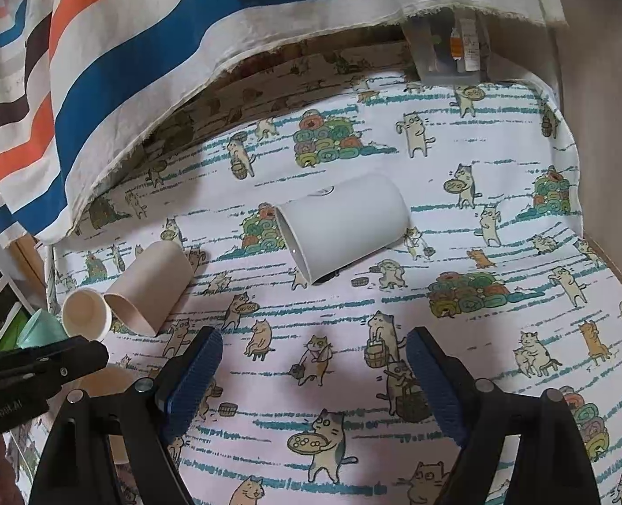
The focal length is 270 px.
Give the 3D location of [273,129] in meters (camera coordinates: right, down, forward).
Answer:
(-0.041, -0.134, 0.274)

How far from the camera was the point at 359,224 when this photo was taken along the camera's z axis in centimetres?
23.3

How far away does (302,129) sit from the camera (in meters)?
0.27

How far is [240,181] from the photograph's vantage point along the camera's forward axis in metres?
0.31

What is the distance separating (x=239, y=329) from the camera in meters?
0.24

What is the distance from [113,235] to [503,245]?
23.17 inches

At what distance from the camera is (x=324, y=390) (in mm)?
171

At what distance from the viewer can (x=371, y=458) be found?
0.12 m

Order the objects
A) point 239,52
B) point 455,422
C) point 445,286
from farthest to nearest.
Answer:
point 445,286 → point 239,52 → point 455,422

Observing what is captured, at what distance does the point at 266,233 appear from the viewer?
34.6 cm

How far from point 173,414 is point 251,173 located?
281mm

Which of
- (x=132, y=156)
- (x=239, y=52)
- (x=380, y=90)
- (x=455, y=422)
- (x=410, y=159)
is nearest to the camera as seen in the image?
(x=455, y=422)

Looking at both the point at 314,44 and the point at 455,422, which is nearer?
the point at 455,422

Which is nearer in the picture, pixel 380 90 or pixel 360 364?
pixel 360 364

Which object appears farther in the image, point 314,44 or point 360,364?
point 314,44

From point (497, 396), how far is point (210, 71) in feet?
1.01

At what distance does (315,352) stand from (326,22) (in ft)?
1.03

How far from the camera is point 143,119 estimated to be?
0.21 meters

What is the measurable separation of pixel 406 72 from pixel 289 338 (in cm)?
36.0

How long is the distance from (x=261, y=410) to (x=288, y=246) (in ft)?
0.58

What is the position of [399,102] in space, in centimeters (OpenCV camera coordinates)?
(9.1, -15.6, 23.9)

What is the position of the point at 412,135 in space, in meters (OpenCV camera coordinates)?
(0.109, -0.126, 0.258)

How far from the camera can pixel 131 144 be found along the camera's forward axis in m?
0.21
